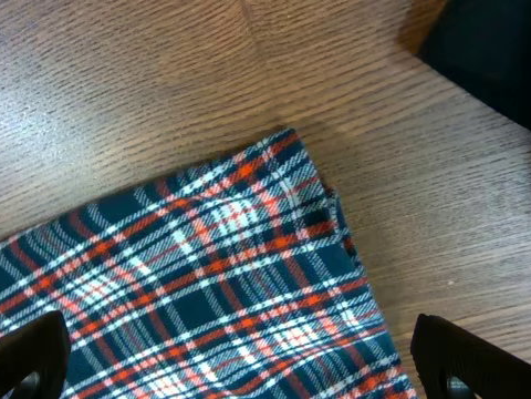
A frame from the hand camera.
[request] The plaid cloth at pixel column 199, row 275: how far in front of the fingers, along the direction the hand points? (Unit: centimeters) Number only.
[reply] 8.1
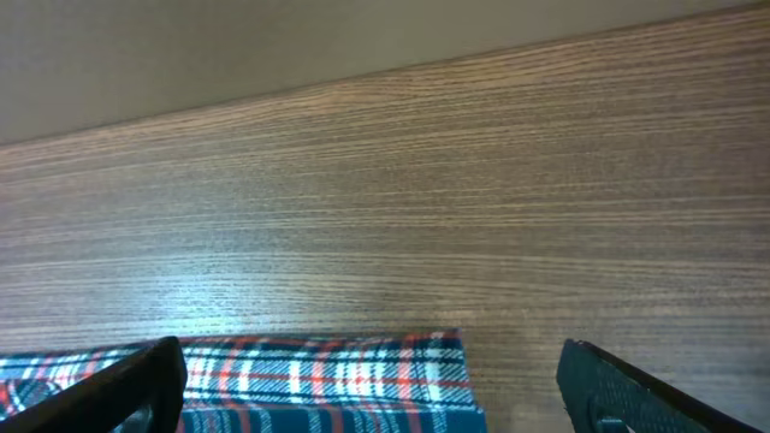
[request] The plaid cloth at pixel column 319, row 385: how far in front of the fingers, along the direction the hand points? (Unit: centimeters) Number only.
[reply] 5.1
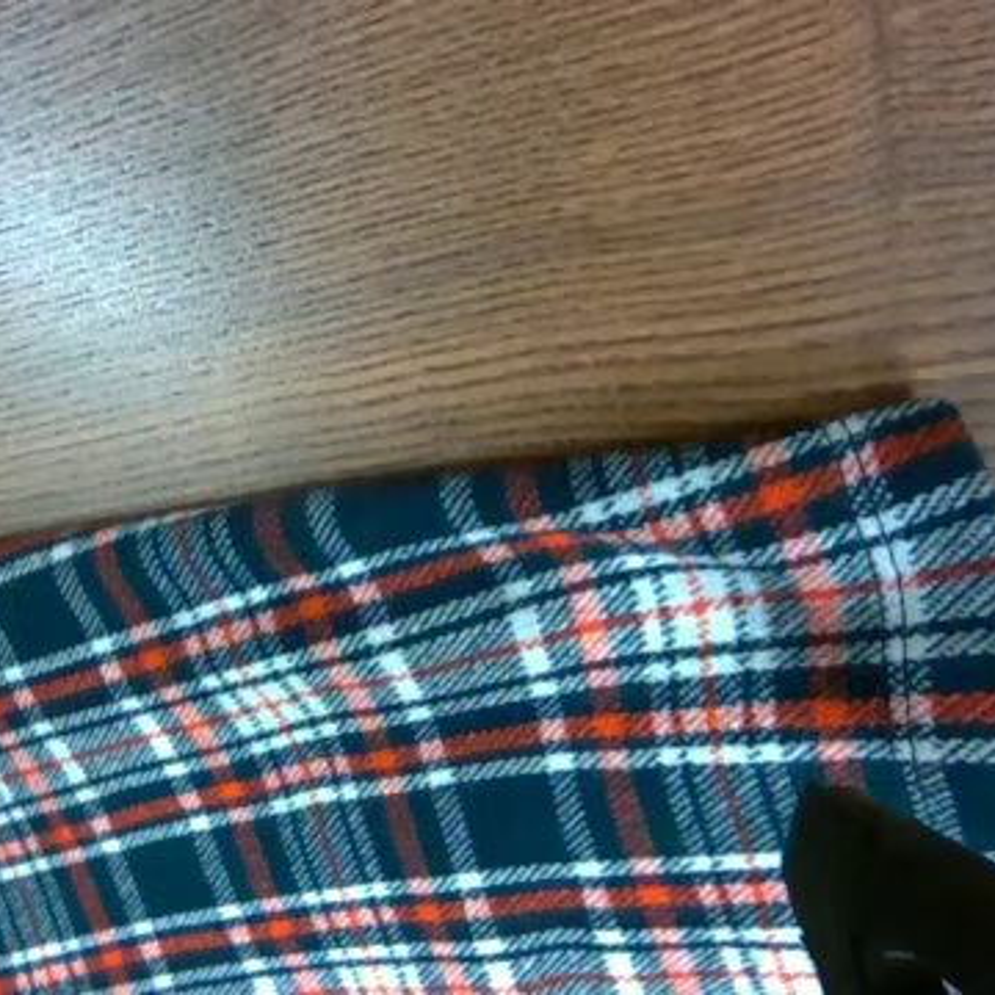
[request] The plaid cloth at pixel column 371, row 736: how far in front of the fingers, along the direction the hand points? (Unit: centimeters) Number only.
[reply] 7.8
